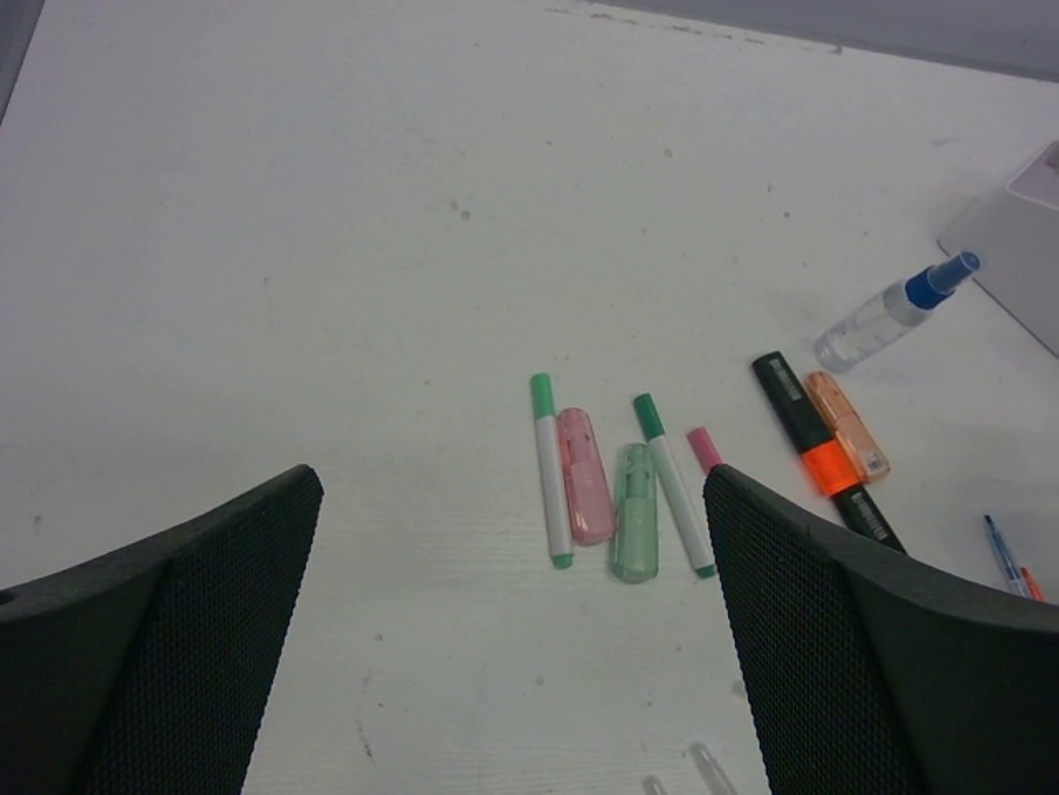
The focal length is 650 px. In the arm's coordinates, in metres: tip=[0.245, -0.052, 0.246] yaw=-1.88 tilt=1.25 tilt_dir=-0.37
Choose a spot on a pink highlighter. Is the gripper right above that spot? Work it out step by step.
Pink highlighter: pixel (584, 476)
Going straight down, the gripper lands at: (446, 611)
Offset right in the picture ≈ 0.080 m
Offset up in the picture ≈ 0.079 m
Picture right, in the arm's axes = (cos(yaw), sin(yaw)) = (cos(-1.88), sin(-1.88)) = (-0.304, -0.953)
Picture up, in the arm's axes = (-sin(yaw), cos(yaw)) = (0.953, -0.304)
Move = offset right * picture right + offset up * picture up = 0.080 * (-0.304, -0.953) + 0.079 * (0.953, -0.304) = (0.051, -0.100) m
Goal = tip + move = (0.245, -0.052) + (0.051, -0.100) = (0.296, -0.152) m
Distance to move = sqrt(0.051^2 + (-0.100)^2) = 0.112 m
Lined up (within 0.02 m)? 0.112 >= 0.02, so no
